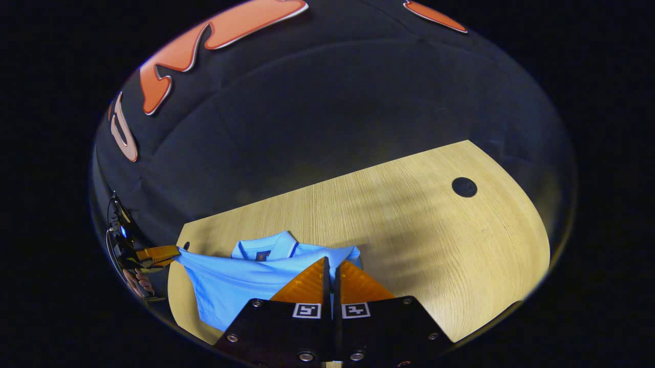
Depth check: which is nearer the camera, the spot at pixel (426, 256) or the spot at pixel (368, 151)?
The spot at pixel (426, 256) is nearer.

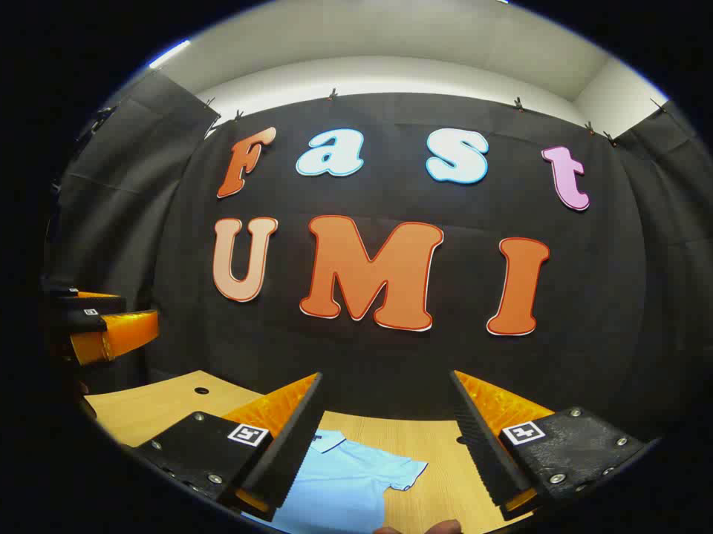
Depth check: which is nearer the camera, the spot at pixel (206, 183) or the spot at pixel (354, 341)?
The spot at pixel (354, 341) is nearer.

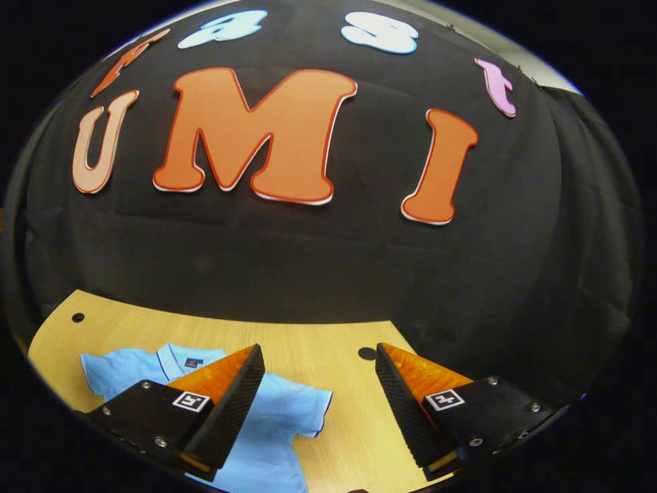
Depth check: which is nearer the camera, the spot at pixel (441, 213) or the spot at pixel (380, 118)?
The spot at pixel (380, 118) is nearer.

